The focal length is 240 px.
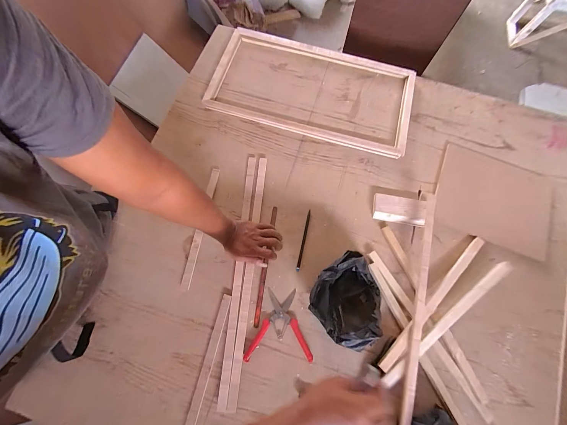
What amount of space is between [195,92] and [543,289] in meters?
1.126

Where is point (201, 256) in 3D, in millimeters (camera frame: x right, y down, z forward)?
(-215, 115, 625)

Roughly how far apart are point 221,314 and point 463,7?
151.3cm

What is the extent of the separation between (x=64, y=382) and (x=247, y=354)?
1.279ft

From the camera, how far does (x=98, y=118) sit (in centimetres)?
25.8

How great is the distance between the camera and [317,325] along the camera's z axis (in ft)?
1.919

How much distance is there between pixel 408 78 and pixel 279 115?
0.444 metres

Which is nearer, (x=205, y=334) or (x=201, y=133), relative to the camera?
(x=205, y=334)

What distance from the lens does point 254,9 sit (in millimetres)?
1628

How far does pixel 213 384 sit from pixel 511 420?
0.669 meters

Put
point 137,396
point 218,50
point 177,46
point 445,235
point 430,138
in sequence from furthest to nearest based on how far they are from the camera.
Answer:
point 177,46
point 218,50
point 430,138
point 445,235
point 137,396

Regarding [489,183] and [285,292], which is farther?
[489,183]

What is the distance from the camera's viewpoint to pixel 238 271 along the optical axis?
608 mm

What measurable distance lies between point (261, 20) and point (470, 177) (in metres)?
1.756

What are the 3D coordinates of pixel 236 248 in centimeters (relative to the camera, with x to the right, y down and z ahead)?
(-11.5, 8.9, 58.8)

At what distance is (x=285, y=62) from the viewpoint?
819mm

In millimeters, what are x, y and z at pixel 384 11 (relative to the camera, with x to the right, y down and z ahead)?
(483, -961, 1143)

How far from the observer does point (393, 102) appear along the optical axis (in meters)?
0.771

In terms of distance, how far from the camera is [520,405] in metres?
0.538

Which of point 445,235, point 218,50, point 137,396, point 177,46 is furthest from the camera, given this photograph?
point 177,46

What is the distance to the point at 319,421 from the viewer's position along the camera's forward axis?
32.3 centimetres

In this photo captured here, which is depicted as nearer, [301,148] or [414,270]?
[414,270]

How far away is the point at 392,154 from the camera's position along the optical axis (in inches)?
27.72
